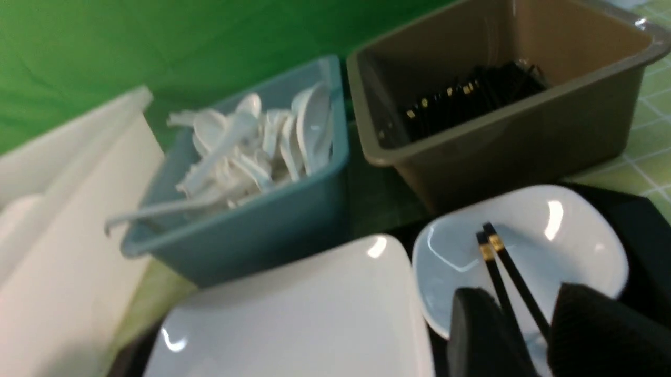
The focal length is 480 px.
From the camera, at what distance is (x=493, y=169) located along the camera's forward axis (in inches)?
15.08

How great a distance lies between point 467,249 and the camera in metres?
0.354

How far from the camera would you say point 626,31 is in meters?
0.372

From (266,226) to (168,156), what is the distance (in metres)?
0.206

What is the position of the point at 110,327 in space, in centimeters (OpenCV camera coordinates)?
(-23.4, 14.5, 50.1)

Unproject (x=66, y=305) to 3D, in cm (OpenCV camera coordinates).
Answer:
(-25.0, 10.9, 44.9)

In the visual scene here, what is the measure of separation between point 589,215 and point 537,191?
0.044 metres

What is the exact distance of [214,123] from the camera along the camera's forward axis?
2.026ft

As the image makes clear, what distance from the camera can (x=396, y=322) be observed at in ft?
1.094

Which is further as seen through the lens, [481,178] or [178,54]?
[178,54]

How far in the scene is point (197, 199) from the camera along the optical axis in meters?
0.478

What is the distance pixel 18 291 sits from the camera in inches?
15.76

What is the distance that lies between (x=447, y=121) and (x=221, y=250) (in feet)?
0.951

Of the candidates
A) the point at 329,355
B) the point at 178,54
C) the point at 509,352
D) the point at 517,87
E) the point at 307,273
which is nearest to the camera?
the point at 509,352

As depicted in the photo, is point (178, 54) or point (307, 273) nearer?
point (307, 273)

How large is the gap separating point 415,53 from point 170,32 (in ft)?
1.070

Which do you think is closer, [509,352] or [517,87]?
[509,352]

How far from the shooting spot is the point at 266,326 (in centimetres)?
39.5

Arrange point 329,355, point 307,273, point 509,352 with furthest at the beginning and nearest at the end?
point 307,273
point 329,355
point 509,352

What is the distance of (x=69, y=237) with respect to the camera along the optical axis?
0.471 m

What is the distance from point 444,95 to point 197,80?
0.344m

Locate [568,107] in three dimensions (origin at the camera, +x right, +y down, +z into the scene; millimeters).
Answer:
(170, -59, 347)

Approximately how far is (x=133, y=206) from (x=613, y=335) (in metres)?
0.577
